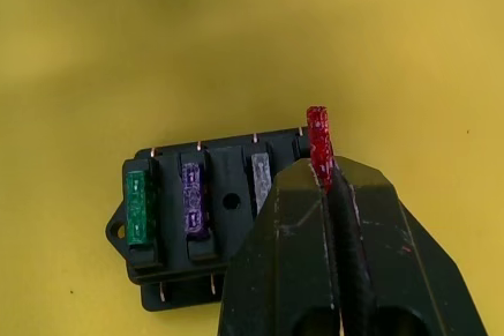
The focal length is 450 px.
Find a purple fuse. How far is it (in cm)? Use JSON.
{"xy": [196, 230], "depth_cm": 12.4}
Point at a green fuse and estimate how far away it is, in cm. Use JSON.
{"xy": [140, 222], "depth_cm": 12.8}
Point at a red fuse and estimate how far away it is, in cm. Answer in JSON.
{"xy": [322, 152], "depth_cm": 9.2}
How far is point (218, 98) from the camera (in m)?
0.165
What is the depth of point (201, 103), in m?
0.164
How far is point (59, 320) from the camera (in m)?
0.139
